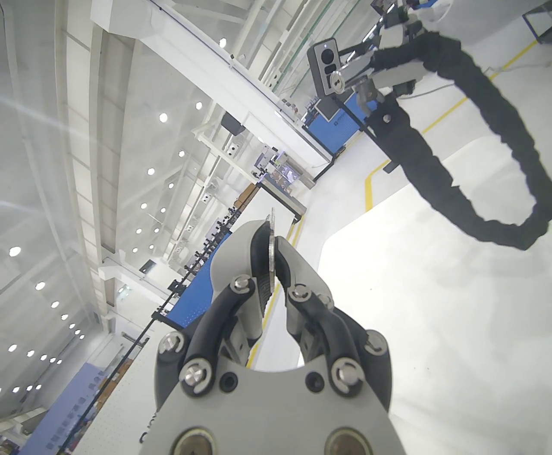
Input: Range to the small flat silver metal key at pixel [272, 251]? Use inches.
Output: 4.6 in
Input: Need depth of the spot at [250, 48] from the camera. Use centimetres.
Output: 431.4 cm
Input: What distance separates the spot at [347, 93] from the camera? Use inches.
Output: 84.3 in
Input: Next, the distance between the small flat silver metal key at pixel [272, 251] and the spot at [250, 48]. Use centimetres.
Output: 593.0 cm
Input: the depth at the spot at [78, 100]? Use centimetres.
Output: 395.1 cm
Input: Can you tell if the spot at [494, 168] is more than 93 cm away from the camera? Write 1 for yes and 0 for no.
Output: 0
